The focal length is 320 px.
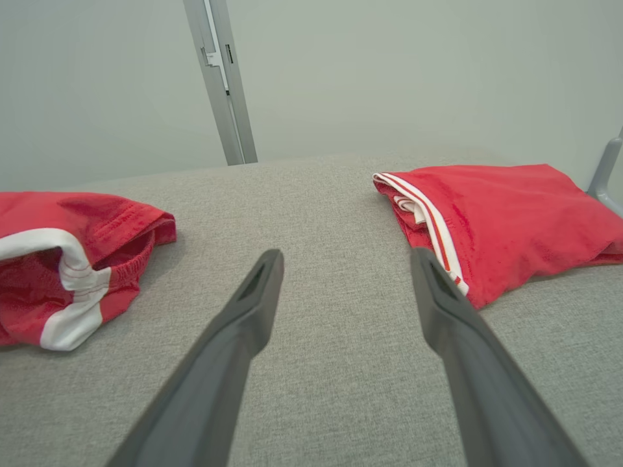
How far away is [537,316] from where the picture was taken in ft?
0.71

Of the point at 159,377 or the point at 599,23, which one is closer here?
the point at 159,377

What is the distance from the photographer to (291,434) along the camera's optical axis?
171 millimetres

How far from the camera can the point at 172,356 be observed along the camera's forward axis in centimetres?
21.0

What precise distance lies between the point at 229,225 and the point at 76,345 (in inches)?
5.92

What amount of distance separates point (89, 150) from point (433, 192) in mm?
755

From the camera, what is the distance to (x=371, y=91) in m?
0.68

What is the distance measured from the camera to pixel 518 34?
2.023 feet

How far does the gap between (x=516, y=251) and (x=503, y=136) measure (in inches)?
25.98

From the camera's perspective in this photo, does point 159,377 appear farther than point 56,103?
No

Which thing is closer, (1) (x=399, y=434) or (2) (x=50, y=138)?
(1) (x=399, y=434)

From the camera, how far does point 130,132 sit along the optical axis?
27.93 inches

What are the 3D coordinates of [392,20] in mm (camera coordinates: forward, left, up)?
(604, -158, 416)

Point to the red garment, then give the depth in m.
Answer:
[43,259], 0.218 m

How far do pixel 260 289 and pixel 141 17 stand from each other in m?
0.71

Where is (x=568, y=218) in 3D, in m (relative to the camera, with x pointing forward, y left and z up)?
(0.253, -0.217, 0.013)

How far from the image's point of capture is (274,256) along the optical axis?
107 mm

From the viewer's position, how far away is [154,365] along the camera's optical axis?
20.6 centimetres
